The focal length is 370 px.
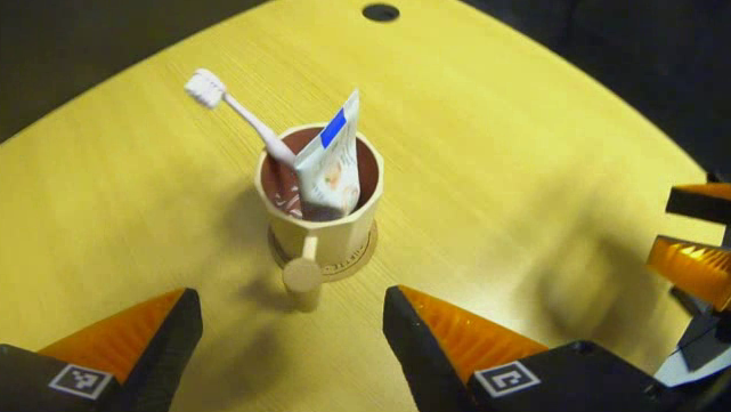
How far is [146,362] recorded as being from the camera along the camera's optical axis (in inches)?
3.21

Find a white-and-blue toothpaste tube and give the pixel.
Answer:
(331, 161)

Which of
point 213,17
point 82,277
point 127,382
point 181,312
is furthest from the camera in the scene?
point 213,17

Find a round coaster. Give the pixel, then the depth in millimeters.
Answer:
[363,258], 306 millimeters

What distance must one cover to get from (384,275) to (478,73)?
29.6 centimetres

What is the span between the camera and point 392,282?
11.89 inches

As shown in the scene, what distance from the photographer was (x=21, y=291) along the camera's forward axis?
0.778 ft

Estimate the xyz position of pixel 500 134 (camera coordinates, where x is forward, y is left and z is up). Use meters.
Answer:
(0.376, -0.150, 0.081)

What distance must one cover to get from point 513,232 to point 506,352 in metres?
0.25

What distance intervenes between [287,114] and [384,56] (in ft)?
0.52

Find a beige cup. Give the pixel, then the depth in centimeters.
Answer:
(325, 227), 20.3 centimeters

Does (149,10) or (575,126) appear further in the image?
(575,126)

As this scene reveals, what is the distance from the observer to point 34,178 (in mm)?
290

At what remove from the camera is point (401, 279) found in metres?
0.30

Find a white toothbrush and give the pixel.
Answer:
(232, 104)

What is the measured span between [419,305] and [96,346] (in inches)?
4.45

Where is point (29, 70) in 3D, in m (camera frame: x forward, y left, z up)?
(0.235, 0.351, 0.146)

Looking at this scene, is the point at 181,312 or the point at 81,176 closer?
the point at 181,312

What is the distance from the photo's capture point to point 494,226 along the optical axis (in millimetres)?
332

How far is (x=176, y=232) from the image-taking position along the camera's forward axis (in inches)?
11.60

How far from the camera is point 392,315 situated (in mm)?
143
